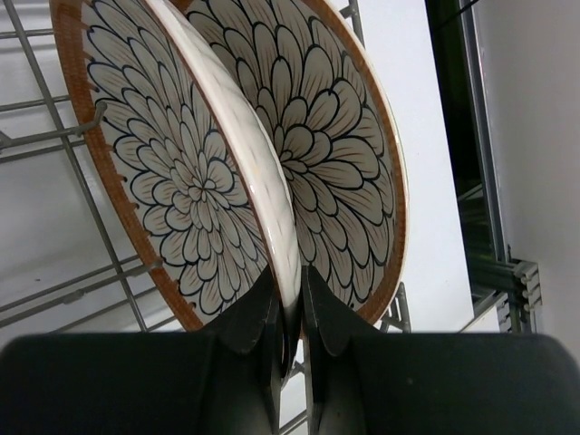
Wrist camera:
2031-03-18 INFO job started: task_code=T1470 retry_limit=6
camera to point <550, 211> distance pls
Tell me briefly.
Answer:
The z-distance from the camera to point <550, 211> is 62.7 centimetres.
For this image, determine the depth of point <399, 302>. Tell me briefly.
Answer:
Point <399, 302> lies at roughly 24.5 centimetres from the camera.
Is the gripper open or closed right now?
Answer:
Nearly closed, around a plate's rim
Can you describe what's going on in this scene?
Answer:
A dark gripper is holding the edge of a plate standing upright in a metal wire rack. The plates have brown rims and dark outlined petals on a pale background. A white surface lies beneath the rack, with a dark gap and some metal framework off to the right.
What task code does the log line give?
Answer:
T1470
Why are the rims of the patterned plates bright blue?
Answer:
They aren't blue; they're brown.
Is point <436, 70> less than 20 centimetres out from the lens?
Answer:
no
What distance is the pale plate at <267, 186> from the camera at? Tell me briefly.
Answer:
The pale plate at <267, 186> lies at roughly 10.0 centimetres from the camera.
